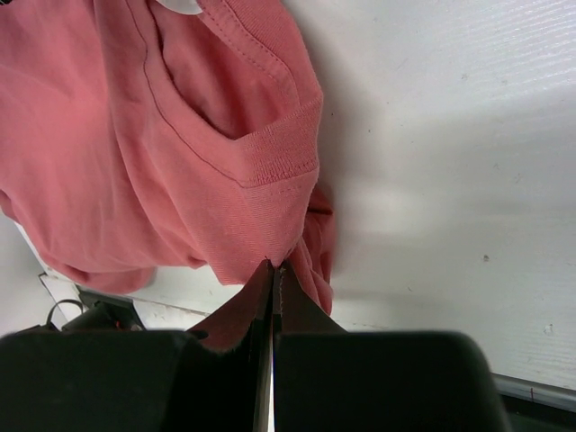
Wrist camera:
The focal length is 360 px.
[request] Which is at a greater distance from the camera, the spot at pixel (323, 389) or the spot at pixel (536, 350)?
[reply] The spot at pixel (536, 350).
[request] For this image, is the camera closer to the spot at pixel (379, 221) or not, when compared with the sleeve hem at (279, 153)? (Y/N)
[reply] N.
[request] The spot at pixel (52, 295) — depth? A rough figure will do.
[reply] 0.76m.
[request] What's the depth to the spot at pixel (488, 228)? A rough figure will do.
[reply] 0.16m.
